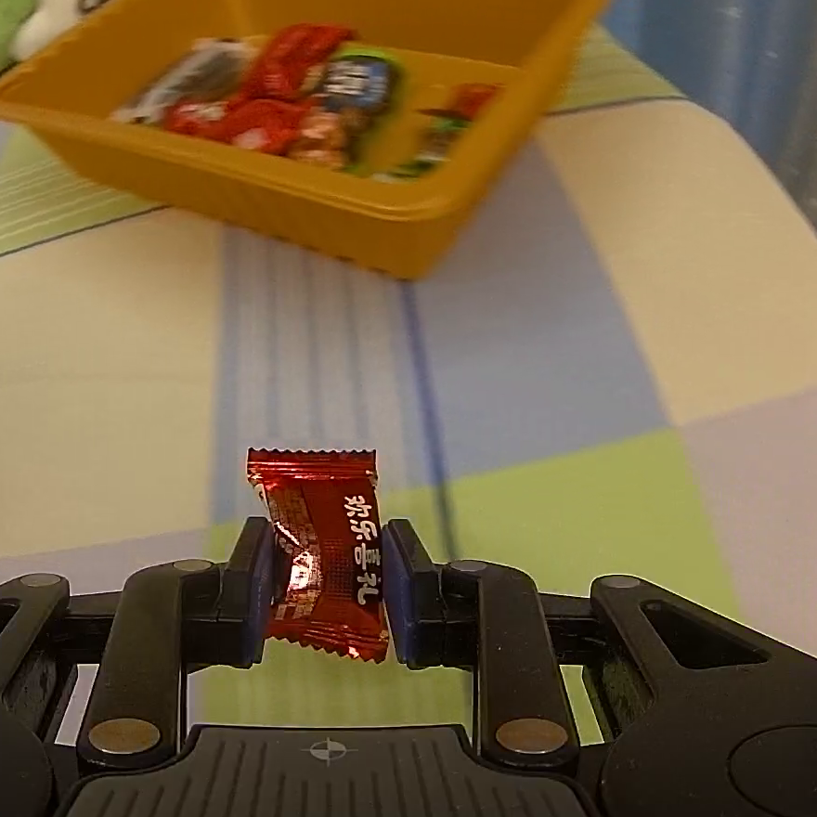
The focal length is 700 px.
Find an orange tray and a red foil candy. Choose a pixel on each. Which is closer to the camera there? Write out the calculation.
Orange tray: at (460, 9), depth ≈ 32.9 cm
Red foil candy: at (320, 496), depth ≈ 14.7 cm
Depths: 14.7 < 32.9
Closer: red foil candy
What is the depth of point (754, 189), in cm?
25.3
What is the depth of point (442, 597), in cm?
9.6
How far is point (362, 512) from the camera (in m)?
0.145
